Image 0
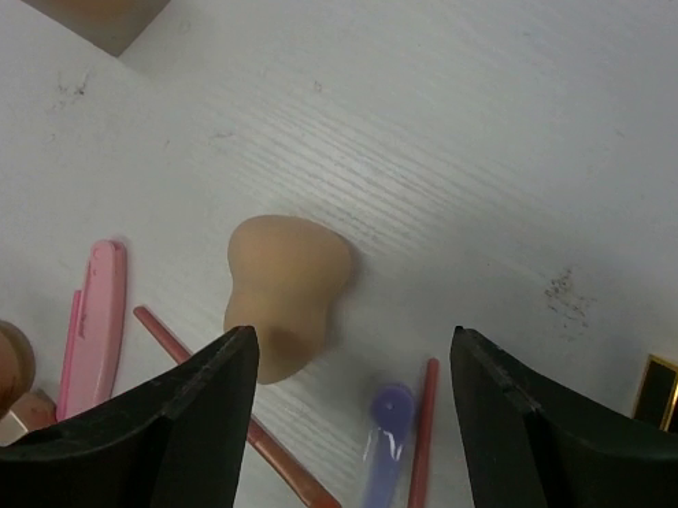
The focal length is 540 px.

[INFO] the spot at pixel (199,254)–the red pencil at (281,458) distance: 7.9 centimetres
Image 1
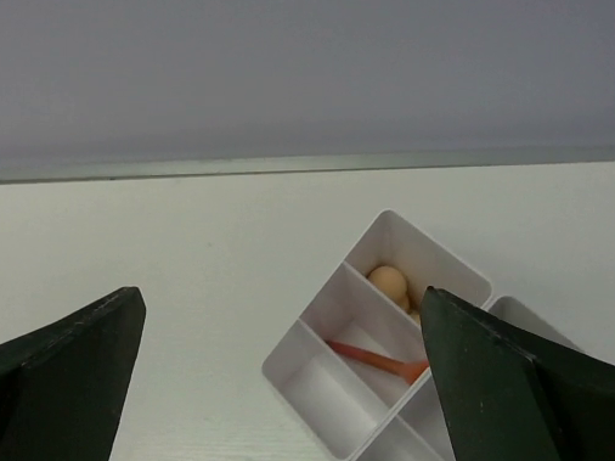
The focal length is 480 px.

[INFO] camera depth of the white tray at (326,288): 36.1 centimetres
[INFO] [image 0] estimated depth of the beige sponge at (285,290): 15.9 centimetres
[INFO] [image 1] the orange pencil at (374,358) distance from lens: 38.5 centimetres
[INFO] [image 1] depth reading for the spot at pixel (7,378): 7.6 centimetres
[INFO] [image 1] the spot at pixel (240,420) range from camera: 41.2 centimetres
